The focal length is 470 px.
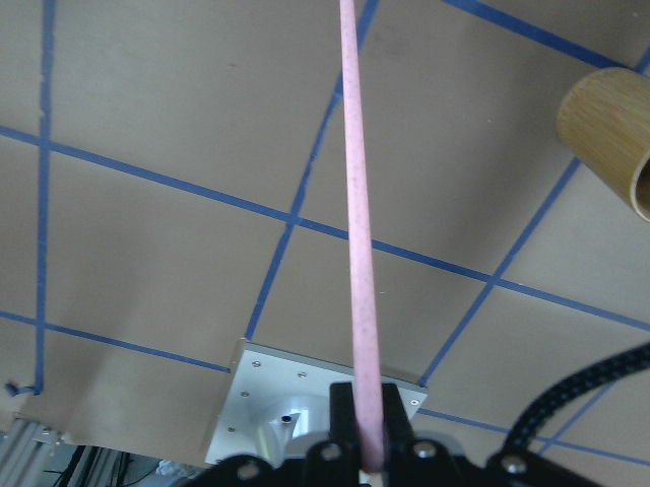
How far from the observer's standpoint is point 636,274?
1.733ft

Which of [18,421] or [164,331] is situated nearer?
[164,331]

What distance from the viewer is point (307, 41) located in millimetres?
394

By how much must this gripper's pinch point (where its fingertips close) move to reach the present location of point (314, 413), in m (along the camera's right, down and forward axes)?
(-0.029, 0.167, 0.464)

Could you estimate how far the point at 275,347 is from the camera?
0.591 meters

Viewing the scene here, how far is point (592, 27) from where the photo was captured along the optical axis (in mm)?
388

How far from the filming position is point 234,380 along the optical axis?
0.608 m

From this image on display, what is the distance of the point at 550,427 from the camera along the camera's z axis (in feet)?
2.227

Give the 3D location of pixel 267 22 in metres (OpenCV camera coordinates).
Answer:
(-0.049, -0.181, 0.387)

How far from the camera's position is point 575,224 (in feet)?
1.615

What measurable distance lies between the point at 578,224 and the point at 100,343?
0.572m

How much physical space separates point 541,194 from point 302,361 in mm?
338

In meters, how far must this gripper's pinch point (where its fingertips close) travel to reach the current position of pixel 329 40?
0.327

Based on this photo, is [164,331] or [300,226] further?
[164,331]

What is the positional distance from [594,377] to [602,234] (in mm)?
231

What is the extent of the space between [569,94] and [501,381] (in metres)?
0.379

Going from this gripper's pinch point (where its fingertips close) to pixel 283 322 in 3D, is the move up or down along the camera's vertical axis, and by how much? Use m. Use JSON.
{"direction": "down", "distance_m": 0.037}

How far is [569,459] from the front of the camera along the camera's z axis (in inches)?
28.46

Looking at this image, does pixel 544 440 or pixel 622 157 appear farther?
pixel 544 440

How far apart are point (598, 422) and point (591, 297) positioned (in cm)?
24.6

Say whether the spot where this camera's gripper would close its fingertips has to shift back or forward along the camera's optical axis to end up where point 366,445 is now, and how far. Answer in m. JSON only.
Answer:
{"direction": "back", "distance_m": 0.029}

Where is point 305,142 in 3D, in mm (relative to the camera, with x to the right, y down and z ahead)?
(-21, -95, 443)

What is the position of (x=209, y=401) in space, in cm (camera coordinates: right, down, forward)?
(-16.1, 21.7, 64.9)

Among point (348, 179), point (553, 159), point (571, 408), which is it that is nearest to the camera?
point (348, 179)

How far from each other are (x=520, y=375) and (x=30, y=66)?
643 mm

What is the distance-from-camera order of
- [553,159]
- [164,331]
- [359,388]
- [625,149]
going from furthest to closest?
[164,331] → [553,159] → [625,149] → [359,388]

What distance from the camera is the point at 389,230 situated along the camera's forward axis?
1.633ft
